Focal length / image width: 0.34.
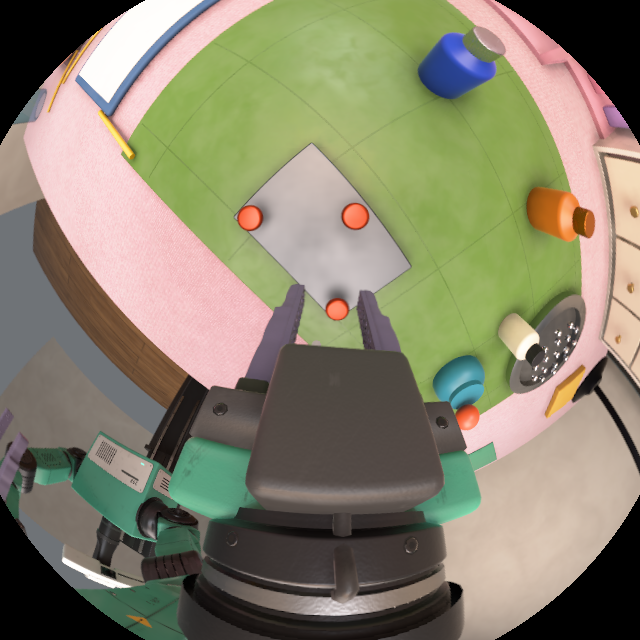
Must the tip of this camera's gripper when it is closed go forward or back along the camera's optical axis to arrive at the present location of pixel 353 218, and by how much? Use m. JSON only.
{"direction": "forward", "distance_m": 0.027}

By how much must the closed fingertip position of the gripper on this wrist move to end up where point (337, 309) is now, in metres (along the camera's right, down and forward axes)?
(0.011, 0.006, 0.080)

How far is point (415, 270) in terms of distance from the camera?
25.4 centimetres

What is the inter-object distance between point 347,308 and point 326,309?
0.078 feet

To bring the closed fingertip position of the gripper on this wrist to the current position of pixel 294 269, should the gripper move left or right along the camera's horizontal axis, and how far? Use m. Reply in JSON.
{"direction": "left", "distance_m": 0.038}

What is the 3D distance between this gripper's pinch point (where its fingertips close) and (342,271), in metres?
0.089

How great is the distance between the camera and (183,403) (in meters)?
0.682

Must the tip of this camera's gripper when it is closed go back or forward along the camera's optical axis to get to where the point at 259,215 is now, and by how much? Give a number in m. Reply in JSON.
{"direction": "forward", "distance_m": 0.028}

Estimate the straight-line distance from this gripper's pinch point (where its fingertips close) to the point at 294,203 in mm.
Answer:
118

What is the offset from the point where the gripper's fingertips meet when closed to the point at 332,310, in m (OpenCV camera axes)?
(0.005, 0.007, 0.081)

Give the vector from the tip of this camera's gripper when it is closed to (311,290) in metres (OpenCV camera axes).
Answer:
(-0.019, -0.018, 0.093)

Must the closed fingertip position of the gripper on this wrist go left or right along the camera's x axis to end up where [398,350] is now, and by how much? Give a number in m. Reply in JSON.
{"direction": "right", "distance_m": 0.030}

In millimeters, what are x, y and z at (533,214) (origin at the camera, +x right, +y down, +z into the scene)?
(293, -145, 173)

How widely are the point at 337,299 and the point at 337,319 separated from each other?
25 millimetres

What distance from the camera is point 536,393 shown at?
410 mm

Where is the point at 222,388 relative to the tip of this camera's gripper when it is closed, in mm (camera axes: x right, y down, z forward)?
(-40, 39, -105)

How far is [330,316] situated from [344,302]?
0.077 ft

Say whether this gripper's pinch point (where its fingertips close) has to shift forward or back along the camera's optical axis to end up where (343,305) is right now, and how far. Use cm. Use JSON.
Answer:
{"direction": "forward", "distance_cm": 7.7}

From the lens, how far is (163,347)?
35.7 centimetres

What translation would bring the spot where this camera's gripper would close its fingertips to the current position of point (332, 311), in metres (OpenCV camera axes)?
(0.005, 0.008, 0.082)
